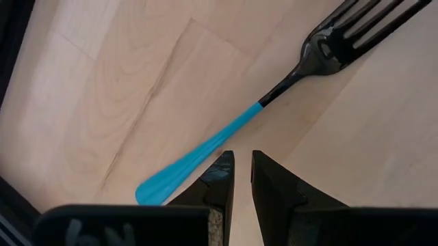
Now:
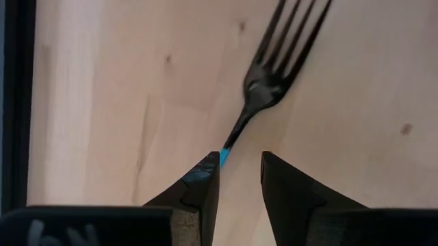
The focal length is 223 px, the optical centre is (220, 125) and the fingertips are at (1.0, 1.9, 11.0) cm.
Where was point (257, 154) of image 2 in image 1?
[288, 121]
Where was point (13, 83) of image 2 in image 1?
out of view
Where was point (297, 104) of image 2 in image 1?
[354, 80]
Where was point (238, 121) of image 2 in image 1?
[287, 77]
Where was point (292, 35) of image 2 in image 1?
[390, 2]
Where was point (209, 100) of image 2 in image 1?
[261, 46]
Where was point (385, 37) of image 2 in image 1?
out of view
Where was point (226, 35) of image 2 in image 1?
out of view
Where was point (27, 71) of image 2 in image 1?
out of view
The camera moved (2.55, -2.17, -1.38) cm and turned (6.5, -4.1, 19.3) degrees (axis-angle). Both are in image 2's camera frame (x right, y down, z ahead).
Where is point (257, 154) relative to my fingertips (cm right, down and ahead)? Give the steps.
Match in image 1: (288, 121)
Lens distortion: small
With the camera's turn undone = (288, 121) rotated by (-6.5, 4.1, -19.3) degrees = (304, 121)
Disparity in x = 304 - 257 = 47 px
Pixels from centre = 304 - 220 = 84 px
Depth = (focal length · move right - pixels from centre · move ahead) / disparity = (223 · 2.55 - 84 · (-1.38)) / 47 = (568.65 - (-115.92)) / 47 = 684.57 / 47 = 14.6 cm
Right of the camera = (x - centre x) · depth / focal length = (257 - 220) · 14.6 / 223 = 2.4 cm
Down from the camera = (y - centre y) · depth / focal length = (154 - 125) · 14.6 / 223 = 1.9 cm
Offset = (right, down, depth) - fingertips = (2.4, 1.9, 14.6) - (1.0, 1.9, 11.0) = (1.4, 0.0, 3.6) cm
Would the fingertips close on that exact spot? no
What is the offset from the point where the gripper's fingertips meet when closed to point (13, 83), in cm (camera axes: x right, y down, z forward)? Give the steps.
Match in image 1: out of view, so can't triangulate
Depth by eye ≈ 18.4 cm
Right of the camera ≈ -17.3 cm
Down from the camera ≈ -3.5 cm
Offset = (right, down, depth) - fingertips = (-17.3, -3.5, 18.4) - (1.0, 1.9, 11.0) = (-18.3, -5.4, 7.4) cm
Would the fingertips close on that exact spot? no
